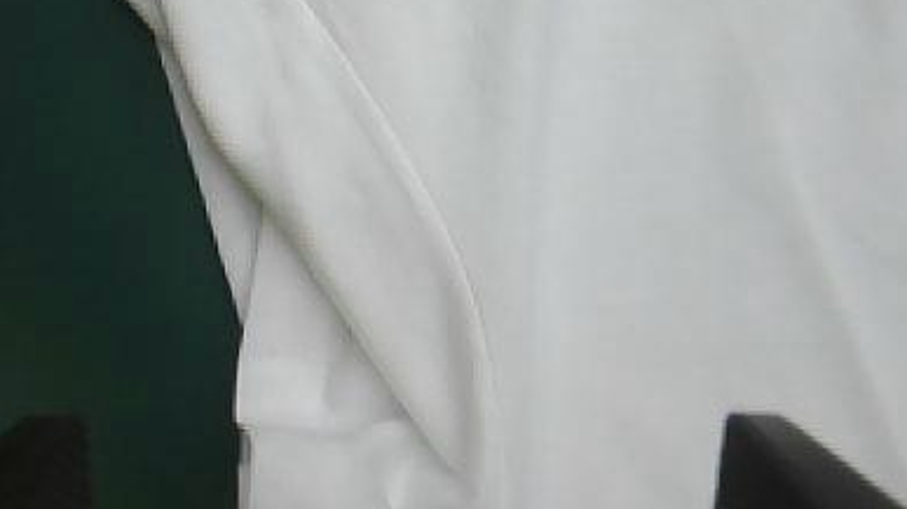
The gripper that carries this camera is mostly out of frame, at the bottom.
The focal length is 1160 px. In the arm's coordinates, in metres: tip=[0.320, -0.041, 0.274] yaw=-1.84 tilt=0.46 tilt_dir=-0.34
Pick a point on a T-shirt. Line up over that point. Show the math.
T-shirt: at (669, 55)
Spot straight below the gripper: (385, 379)
Error right in the image ≈ 0.082 m
Error up in the image ≈ 0.087 m
Image right, in the arm's axes = (cos(yaw), sin(yaw)) = (cos(-1.84), sin(-1.84)) = (-0.266, -0.964)
Image up, in the arm's axes = (-sin(yaw), cos(yaw)) = (0.964, -0.266)
Move = error right × image right + error up × image up = 0.082 × (-0.266, -0.964) + 0.087 × (0.964, -0.266) = (0.062, -0.102) m
New position = tip + move = (0.320, -0.041) + (0.062, -0.102) = (0.382, -0.143) m
Length of the move = √(0.062² + (-0.102)²) = 0.119 m
Lined up to begin with (within 0.02 m)? 0.119 ≥ 0.02, so no
